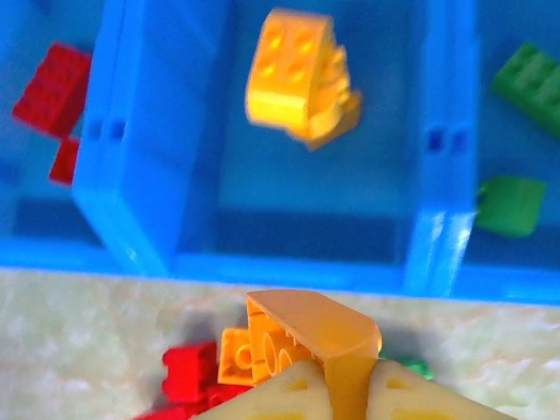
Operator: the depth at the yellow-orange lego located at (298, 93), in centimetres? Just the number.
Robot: 21.2
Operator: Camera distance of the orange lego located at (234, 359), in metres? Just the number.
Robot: 0.259
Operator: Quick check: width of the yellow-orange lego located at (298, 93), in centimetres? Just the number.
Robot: 5.5
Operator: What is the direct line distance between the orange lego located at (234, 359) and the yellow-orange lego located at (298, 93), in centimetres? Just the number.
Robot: 16.5
